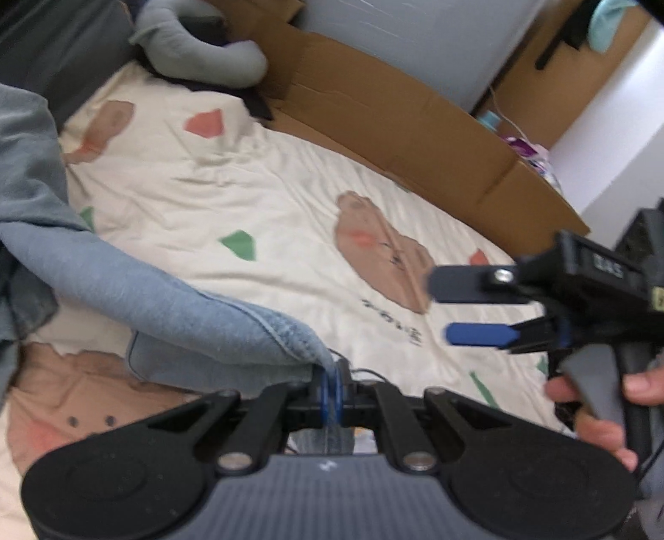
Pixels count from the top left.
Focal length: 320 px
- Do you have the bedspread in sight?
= Yes.
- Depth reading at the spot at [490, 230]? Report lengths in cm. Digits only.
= 63.7
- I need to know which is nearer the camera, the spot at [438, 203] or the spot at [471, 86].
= spot at [471, 86]
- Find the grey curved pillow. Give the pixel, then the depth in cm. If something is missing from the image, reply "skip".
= [196, 62], 43.2 cm
